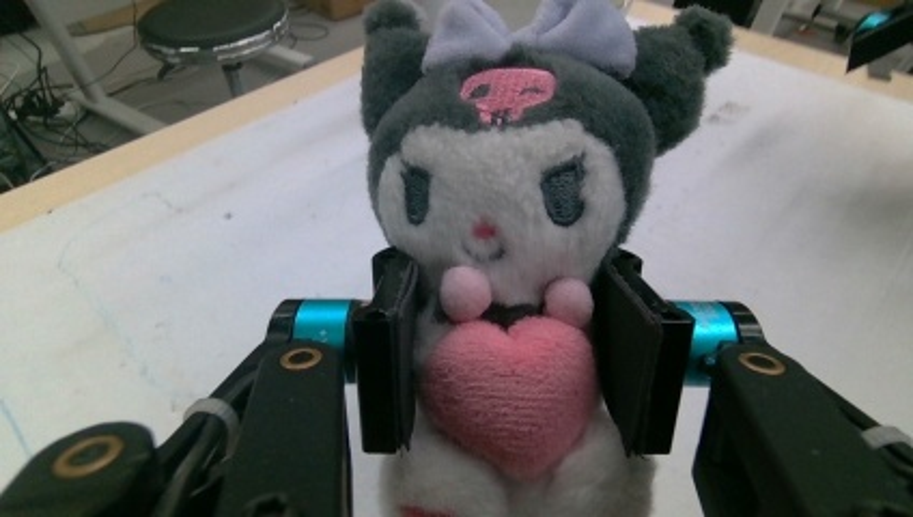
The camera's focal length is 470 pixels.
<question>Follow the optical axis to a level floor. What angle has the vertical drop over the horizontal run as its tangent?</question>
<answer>48 deg.</answer>
